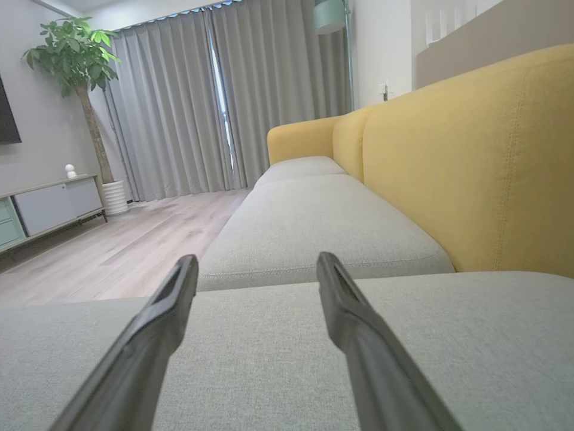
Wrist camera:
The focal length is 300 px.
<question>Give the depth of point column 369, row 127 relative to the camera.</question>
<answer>Seen from the camera, point column 369, row 127 lies at a depth of 1437mm.</answer>
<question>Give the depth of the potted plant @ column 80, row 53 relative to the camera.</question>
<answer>Seen from the camera, the potted plant @ column 80, row 53 lies at a depth of 2628mm.</answer>
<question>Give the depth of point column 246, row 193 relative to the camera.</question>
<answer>Seen from the camera, point column 246, row 193 lies at a depth of 3322mm.</answer>
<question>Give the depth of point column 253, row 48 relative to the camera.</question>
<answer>Seen from the camera, point column 253, row 48 lies at a depth of 3383mm.</answer>
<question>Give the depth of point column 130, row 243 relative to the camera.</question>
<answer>Seen from the camera, point column 130, row 243 lies at a depth of 2018mm.</answer>
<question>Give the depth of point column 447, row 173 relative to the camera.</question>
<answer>Seen from the camera, point column 447, row 173 lies at a depth of 678mm.</answer>
